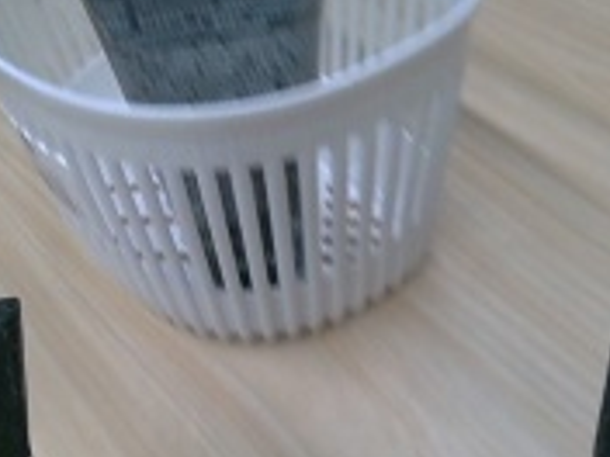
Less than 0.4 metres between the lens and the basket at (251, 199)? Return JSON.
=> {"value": true}
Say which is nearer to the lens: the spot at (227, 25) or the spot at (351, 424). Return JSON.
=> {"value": "spot at (227, 25)"}
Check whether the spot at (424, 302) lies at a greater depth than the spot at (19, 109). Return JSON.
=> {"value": true}
